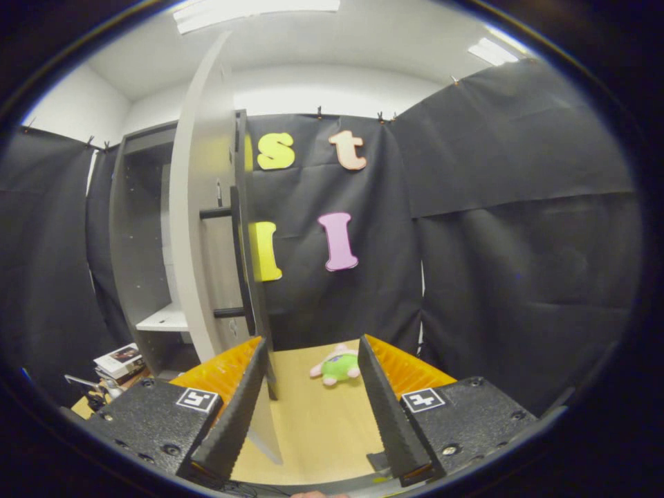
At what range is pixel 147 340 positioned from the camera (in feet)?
1.295

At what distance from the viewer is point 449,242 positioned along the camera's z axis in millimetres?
810

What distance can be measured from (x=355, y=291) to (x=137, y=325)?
2.804 feet

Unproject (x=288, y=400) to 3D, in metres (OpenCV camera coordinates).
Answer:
(-0.112, 0.494, 0.494)

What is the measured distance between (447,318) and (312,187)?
0.895m

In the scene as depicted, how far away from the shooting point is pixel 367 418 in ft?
1.340

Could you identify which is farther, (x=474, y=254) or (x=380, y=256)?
(x=380, y=256)

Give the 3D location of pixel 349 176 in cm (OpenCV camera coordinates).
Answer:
(8.8, -38.9, 99.6)

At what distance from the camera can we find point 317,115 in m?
1.007

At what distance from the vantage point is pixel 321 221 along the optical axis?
3.172ft

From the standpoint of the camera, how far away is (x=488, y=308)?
632 millimetres

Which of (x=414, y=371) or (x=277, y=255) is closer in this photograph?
(x=414, y=371)

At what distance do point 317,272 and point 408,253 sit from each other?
433 mm

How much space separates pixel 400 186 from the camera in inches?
39.17

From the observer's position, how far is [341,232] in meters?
0.967

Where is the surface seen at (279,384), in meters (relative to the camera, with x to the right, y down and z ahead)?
(-0.159, 0.494, 0.575)

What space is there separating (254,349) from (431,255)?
0.938 m

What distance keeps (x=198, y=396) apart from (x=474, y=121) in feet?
3.099

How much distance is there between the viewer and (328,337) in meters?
0.979

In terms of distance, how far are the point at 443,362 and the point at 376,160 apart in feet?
3.742

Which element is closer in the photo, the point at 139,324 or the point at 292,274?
the point at 139,324

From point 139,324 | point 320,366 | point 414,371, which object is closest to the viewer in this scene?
point 414,371

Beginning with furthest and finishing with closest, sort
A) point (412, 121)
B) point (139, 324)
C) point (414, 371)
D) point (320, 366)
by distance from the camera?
point (412, 121)
point (320, 366)
point (139, 324)
point (414, 371)
